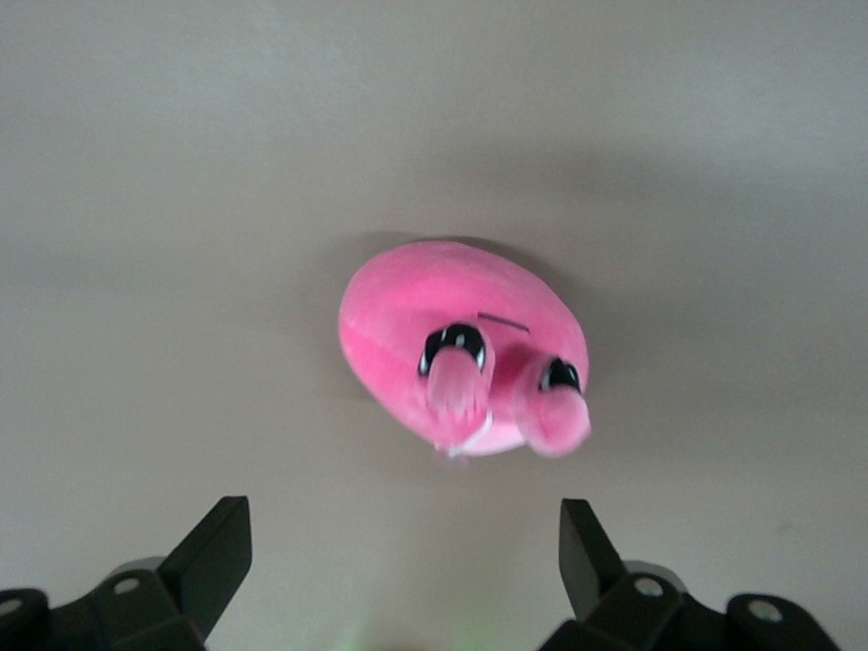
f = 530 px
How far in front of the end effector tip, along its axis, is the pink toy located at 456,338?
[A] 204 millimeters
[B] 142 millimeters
B
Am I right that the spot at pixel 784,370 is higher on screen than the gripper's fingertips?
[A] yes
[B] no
A
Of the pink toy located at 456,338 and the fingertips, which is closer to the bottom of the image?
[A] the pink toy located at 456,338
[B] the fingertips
B
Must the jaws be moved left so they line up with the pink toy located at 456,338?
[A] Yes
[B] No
B
